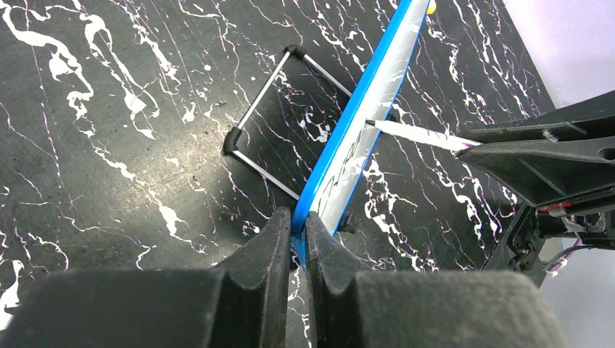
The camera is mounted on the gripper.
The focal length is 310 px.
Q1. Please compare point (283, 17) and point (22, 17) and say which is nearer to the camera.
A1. point (22, 17)

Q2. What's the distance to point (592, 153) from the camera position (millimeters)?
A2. 191 millimeters

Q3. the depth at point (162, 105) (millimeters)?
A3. 293 millimeters

